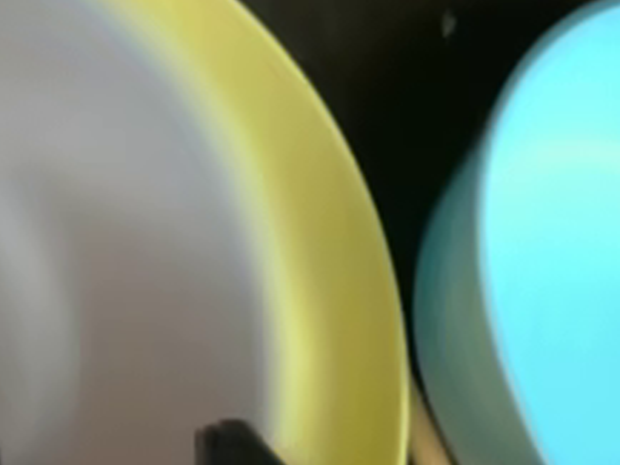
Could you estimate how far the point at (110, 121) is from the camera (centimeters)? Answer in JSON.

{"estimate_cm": 18.6}

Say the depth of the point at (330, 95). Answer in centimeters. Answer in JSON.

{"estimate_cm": 21.3}

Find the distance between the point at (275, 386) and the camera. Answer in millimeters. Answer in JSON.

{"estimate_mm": 183}

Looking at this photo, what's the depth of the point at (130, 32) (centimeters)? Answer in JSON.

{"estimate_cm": 18.4}

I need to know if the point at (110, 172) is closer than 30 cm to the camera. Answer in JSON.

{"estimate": true}

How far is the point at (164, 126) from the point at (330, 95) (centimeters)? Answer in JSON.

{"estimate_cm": 4.3}

